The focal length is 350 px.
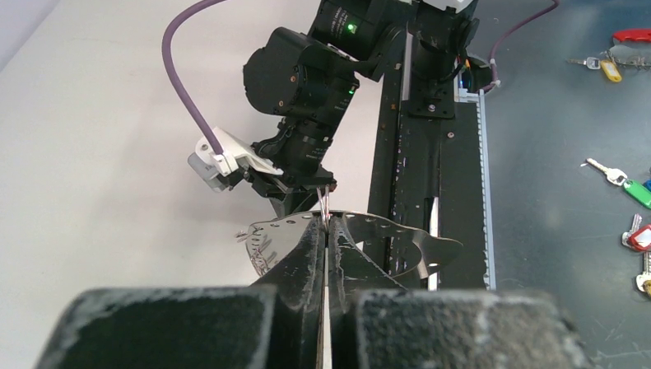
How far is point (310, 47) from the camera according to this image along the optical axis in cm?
28.7

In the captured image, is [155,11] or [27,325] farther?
[155,11]

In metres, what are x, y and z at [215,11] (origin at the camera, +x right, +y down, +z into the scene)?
(-0.222, -0.347, 0.708)

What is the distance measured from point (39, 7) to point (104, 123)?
1.208 feet

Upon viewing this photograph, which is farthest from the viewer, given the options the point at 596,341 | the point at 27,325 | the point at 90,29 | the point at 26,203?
the point at 90,29

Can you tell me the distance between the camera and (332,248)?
0.354 feet

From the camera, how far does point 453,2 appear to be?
43.4cm

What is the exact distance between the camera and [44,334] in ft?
1.413

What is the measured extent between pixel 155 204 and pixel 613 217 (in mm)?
619

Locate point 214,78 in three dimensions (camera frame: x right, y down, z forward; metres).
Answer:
(-0.194, -0.185, 0.619)

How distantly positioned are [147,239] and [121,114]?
241mm

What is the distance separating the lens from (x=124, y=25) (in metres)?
0.701

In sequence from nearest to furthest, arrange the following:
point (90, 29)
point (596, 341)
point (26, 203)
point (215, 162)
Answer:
point (215, 162) → point (596, 341) → point (26, 203) → point (90, 29)

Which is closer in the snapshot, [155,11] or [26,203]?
[26,203]

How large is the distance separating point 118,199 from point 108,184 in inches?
1.34

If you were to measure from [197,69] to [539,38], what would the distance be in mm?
613

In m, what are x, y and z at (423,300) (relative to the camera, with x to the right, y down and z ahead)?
(0.009, 0.011, 0.034)

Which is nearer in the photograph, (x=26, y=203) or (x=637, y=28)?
(x=26, y=203)

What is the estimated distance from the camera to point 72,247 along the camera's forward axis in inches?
18.98

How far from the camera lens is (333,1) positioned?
0.315 m

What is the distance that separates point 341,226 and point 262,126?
45.7 cm

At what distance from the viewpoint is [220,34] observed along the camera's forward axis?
2.211ft

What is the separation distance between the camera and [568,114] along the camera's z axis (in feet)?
1.755
